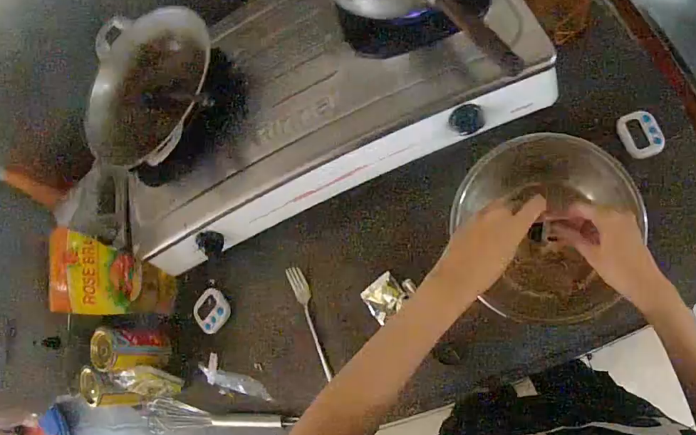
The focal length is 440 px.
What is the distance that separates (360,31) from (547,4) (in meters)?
0.306

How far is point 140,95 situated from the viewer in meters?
0.643

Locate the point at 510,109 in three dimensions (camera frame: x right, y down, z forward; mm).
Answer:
(209, -145, 536)

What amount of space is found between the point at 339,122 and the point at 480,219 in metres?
0.260

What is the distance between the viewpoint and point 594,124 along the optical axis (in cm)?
53.5

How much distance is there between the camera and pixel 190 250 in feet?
2.229

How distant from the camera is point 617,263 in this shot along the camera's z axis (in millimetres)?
373

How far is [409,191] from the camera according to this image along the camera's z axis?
2.096 feet

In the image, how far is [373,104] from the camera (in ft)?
1.899

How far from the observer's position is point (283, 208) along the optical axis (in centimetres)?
62.9

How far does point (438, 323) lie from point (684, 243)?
1.238 ft

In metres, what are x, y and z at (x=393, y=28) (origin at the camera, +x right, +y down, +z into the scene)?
(0.053, -0.268, 0.580)

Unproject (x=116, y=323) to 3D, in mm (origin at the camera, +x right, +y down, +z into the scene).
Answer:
(-409, 170, 659)

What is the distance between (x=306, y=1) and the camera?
25.44 inches

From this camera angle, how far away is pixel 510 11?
50.8 cm
